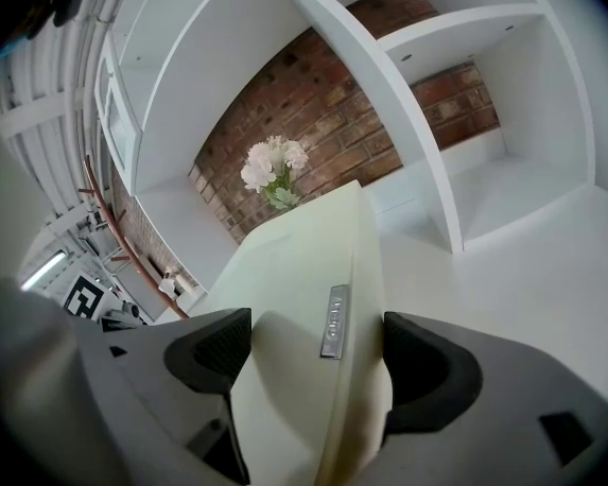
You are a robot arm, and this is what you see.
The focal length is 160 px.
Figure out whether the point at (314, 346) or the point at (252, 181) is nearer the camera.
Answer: The point at (314, 346).
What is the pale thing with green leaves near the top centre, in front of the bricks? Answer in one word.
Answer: Flowers
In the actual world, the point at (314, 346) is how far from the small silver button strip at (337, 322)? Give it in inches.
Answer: 0.6 inches.
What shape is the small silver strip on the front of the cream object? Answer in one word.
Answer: Rectangular
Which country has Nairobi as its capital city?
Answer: Kenya
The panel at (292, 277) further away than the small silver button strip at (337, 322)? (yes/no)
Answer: Yes.
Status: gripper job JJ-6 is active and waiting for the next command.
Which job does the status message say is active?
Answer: Job JJ-6
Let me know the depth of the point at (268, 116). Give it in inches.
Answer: 16.6 inches.
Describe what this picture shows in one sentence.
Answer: A gripper's two black-padded fingers are on either side of a cream-coloured object with a small silver strip, in front of white shelving, a brick-patterned wall and some pale flowers.
